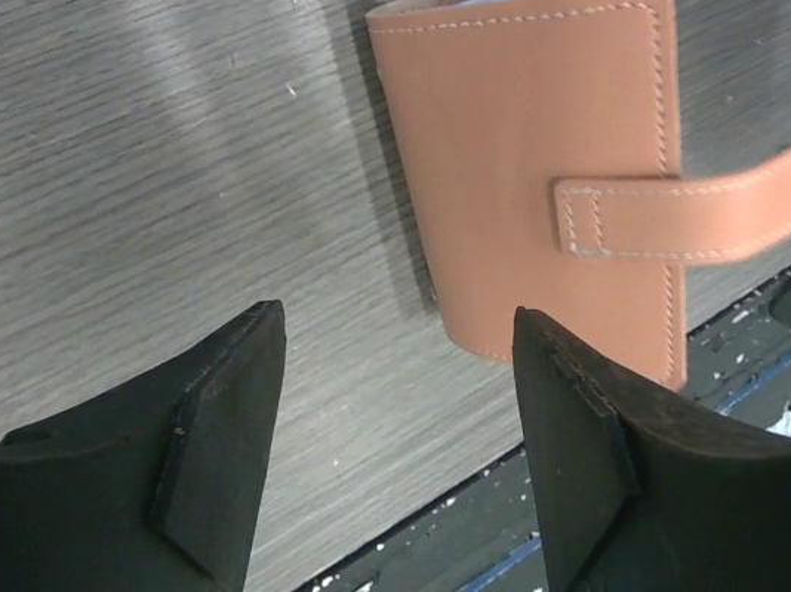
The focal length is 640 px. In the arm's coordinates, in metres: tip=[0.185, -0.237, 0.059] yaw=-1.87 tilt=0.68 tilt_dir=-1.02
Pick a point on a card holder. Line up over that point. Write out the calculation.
Card holder: at (566, 222)
Where the gripper would land: (319, 247)
Error right in the picture ≈ 0.045 m
Error up in the picture ≈ 0.018 m
Picture right, in the arm's axes = (cos(yaw), sin(yaw)) = (cos(-1.87), sin(-1.87)) = (-0.295, -0.956)
Picture up, in the arm's axes = (-sin(yaw), cos(yaw)) = (0.956, -0.295)
Move = error right · picture right + error up · picture up = 0.045 · (-0.295, -0.956) + 0.018 · (0.956, -0.295) = (0.004, -0.048) m
Target = tip + move = (0.185, -0.237) + (0.004, -0.048) = (0.189, -0.285) m
Distance to move = √(0.004² + (-0.048)²) = 0.048 m
Lined up already (within 0.02 m)? 0.048 ≥ 0.02, so no
